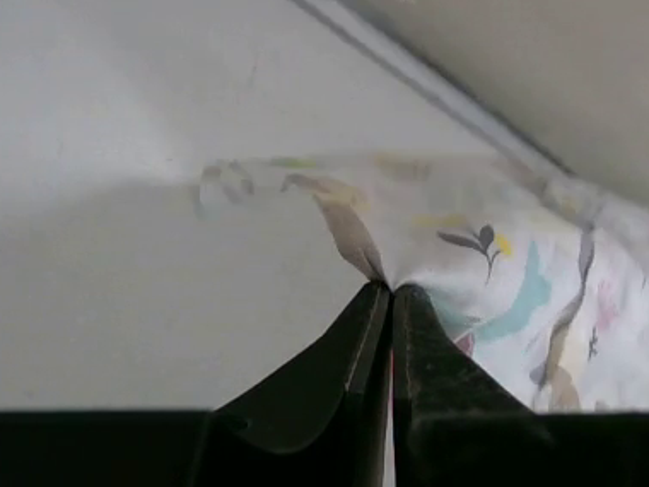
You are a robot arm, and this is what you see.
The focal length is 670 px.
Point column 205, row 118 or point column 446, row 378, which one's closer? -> Point column 446, row 378
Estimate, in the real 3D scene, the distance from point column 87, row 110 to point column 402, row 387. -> Approximately 35.6 centimeters
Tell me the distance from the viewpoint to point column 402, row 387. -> Approximately 8.8 centimeters
